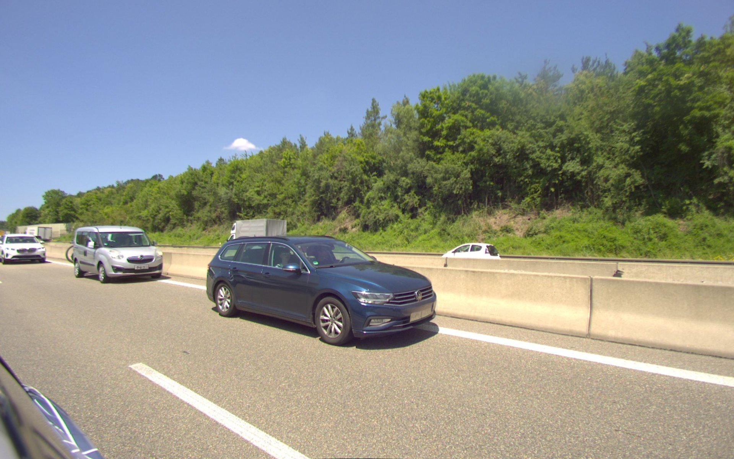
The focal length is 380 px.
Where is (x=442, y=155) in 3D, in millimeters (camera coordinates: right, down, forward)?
(9082, -7994, 42955)

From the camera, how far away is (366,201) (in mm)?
43979

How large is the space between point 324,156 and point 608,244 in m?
37.1

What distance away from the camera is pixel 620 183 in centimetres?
3038

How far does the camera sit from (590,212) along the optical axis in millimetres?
31071

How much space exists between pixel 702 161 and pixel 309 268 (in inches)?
1240

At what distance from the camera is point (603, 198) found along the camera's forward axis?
3080 centimetres

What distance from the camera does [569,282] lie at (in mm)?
5596

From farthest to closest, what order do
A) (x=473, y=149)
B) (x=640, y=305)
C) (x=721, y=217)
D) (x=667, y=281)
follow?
1. (x=473, y=149)
2. (x=721, y=217)
3. (x=667, y=281)
4. (x=640, y=305)

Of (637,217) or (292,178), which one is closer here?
(637,217)

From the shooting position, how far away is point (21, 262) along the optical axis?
21.3 metres

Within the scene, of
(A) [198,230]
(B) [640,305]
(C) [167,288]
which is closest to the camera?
(B) [640,305]

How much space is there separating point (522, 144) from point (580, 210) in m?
7.45

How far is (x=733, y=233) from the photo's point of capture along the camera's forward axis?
23679 millimetres

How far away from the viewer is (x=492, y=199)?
3945 cm

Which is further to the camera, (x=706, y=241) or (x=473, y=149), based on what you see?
(x=473, y=149)

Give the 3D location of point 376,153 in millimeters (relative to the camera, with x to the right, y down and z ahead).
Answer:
(1801, -8660, 45694)

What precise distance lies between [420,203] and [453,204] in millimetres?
4466

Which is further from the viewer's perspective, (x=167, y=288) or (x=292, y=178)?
(x=292, y=178)

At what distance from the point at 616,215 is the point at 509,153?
1042cm

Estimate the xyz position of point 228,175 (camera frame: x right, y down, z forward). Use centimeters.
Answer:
(-2360, -911, 6793)

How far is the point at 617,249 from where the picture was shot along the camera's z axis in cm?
2644

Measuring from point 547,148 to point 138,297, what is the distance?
32.9 meters
